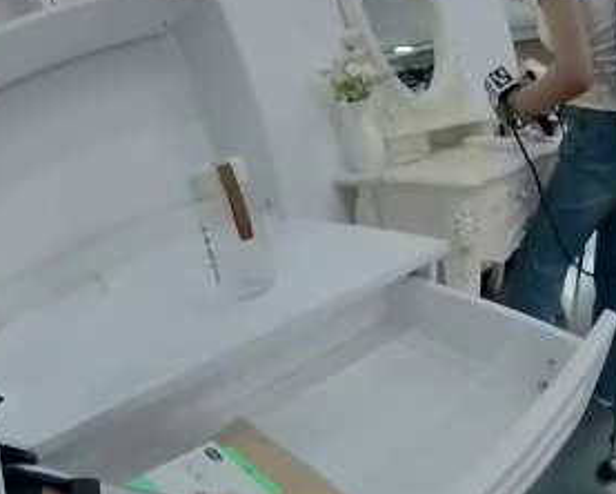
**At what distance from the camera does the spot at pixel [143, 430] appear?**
31.7 centimeters

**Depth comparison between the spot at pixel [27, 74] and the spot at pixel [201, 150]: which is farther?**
the spot at pixel [201, 150]

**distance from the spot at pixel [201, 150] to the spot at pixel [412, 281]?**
62.0 centimeters

